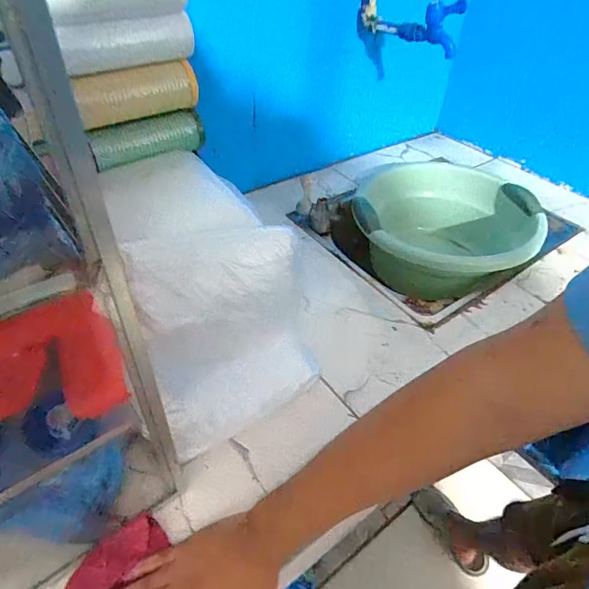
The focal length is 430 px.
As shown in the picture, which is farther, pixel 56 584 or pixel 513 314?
pixel 513 314

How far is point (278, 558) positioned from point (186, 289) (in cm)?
27.7

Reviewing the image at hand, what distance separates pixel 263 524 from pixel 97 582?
15.6cm

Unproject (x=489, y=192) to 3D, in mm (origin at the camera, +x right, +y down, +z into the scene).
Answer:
(422, -222, 937)

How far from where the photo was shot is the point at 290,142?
1.222 m

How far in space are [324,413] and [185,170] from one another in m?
0.384

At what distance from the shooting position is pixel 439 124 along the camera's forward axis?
118.5 cm

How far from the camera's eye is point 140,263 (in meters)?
0.446

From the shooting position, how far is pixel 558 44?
104.4cm

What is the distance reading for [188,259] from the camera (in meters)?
0.476

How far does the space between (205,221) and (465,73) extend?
0.837 meters

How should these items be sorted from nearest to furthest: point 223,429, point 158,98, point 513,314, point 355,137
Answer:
point 223,429, point 158,98, point 513,314, point 355,137

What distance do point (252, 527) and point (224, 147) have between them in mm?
1056

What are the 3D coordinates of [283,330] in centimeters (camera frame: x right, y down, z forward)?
(-1.5, 4.8, 56.7)

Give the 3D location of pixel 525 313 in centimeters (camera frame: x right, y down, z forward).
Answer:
(36.8, 3.1, 69.0)

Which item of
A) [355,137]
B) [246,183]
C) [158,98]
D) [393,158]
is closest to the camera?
[158,98]

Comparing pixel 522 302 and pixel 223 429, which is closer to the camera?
pixel 223 429

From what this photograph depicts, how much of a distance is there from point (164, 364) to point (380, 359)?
0.989ft

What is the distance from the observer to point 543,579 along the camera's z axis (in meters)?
0.529

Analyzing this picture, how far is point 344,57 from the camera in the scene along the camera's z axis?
0.929m

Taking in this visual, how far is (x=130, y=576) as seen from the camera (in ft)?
1.265

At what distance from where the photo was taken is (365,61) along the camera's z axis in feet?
2.949
